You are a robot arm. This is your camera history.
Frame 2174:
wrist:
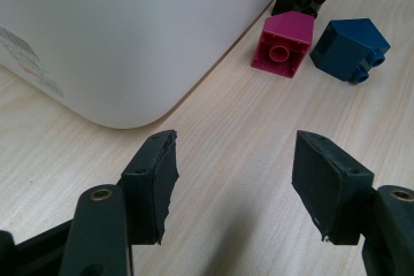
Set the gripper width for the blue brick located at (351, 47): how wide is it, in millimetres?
I'd put it at 43 mm.
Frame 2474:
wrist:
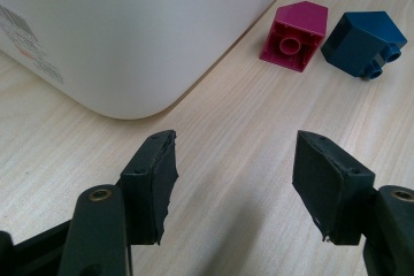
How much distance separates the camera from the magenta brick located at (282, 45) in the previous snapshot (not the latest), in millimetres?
Its depth is about 160 mm.
